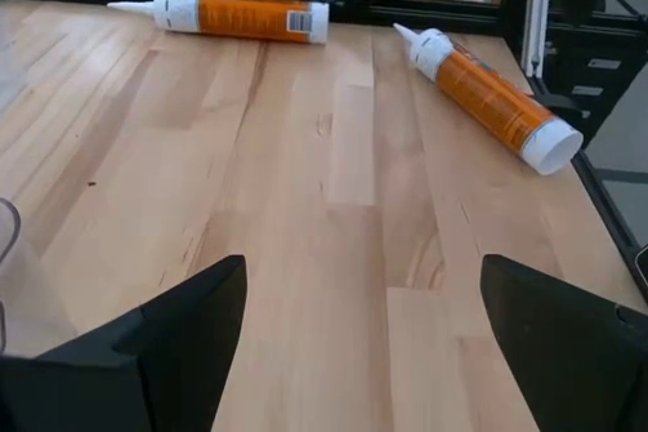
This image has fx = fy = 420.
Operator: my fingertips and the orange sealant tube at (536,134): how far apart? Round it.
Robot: 33cm
